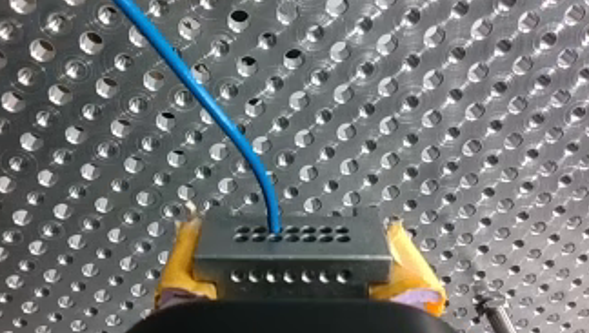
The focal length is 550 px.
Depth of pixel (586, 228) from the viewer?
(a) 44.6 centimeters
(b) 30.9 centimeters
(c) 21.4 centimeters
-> b
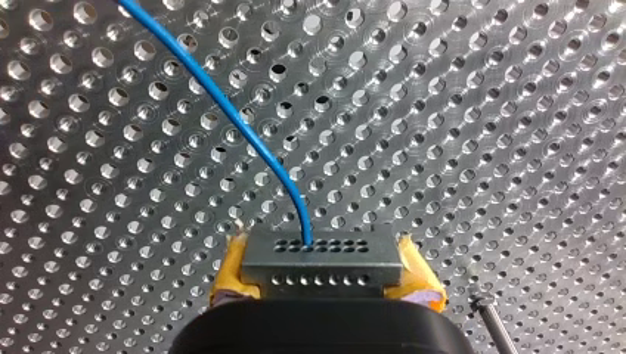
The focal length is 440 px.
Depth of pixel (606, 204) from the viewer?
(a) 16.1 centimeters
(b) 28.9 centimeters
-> b
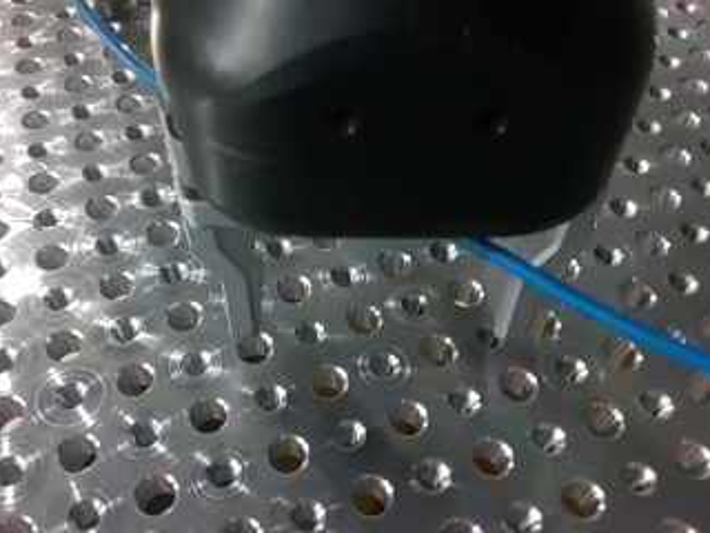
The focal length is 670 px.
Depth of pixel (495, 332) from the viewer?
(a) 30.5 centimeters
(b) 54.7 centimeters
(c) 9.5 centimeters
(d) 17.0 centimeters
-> d
